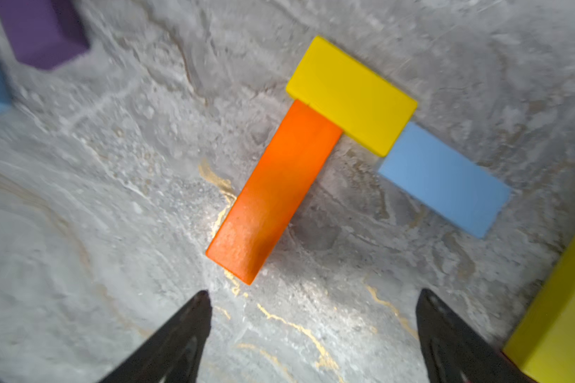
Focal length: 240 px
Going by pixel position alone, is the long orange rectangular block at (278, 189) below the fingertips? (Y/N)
N.
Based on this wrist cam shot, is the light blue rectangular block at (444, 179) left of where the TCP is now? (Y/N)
N.
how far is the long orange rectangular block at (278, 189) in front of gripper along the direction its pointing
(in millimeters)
42
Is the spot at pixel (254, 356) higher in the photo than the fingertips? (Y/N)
N.
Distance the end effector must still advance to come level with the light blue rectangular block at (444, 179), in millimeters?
41
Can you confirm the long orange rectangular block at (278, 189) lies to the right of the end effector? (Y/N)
N.
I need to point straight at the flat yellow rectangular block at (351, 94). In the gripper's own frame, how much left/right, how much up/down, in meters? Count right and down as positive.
0.016, -0.066
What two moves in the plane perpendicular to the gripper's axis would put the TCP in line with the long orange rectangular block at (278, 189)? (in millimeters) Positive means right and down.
-21, -25
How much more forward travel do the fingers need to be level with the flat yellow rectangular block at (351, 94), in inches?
2.3
